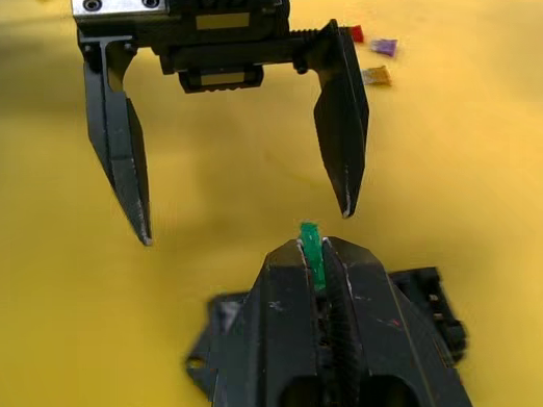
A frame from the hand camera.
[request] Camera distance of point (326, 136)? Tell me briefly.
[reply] About 169 mm.
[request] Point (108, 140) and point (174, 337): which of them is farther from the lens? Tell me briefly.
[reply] Point (174, 337).
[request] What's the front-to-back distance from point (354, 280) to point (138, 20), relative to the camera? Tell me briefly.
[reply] 70 mm.
